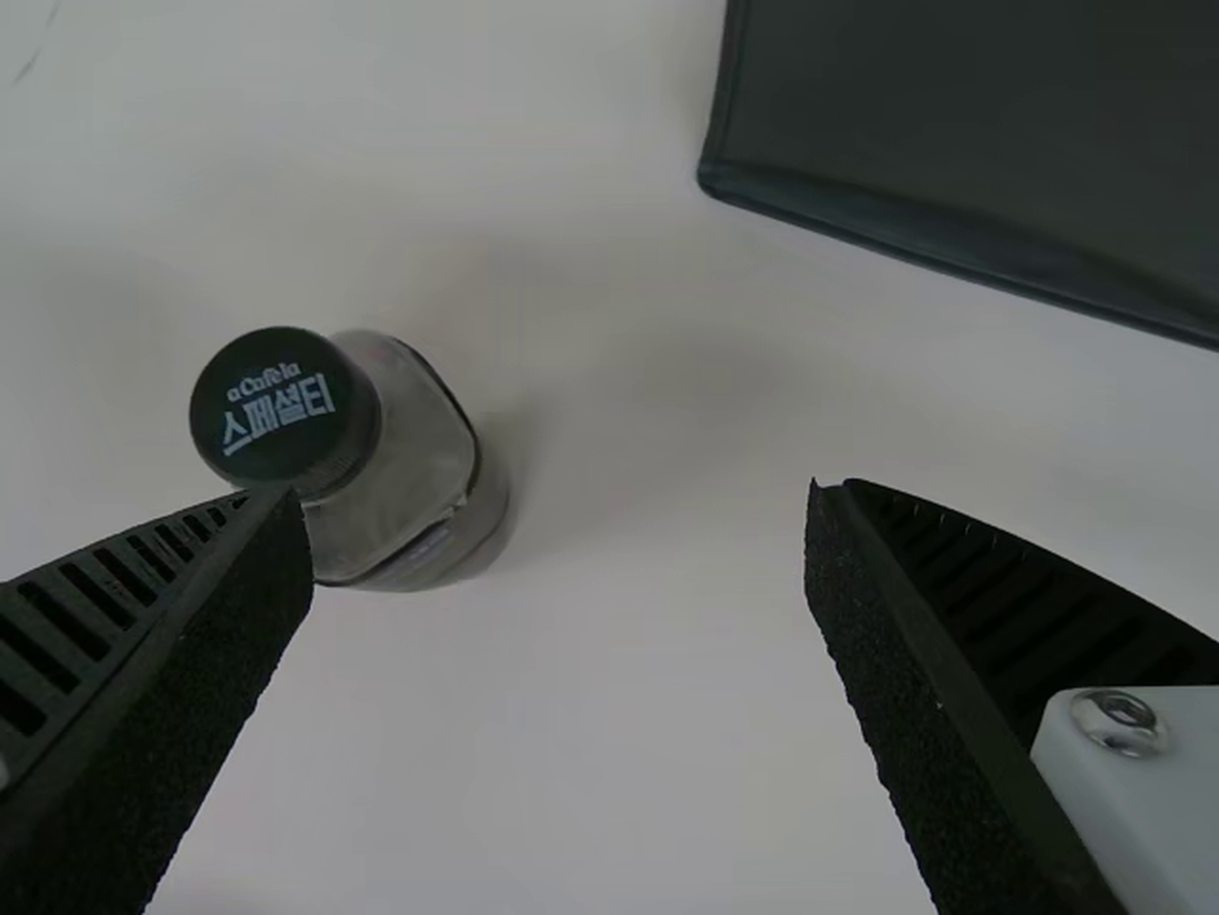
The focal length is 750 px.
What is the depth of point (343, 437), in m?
0.170
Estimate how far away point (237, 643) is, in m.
0.093
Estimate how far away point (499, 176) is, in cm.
36.6
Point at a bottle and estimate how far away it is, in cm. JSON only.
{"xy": [345, 418], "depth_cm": 17.0}
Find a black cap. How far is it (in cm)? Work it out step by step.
Location: (286, 410)
Edge pixels: (192, 393), (377, 427)
Size in the image = √((377 − 192)² + (427 − 393)²) = 188 px
Physical size ≈ 4.2 cm
Distance from the camera = focal length × physical size / size in the image = 750 × 4.2 / 188 = 16.8 cm
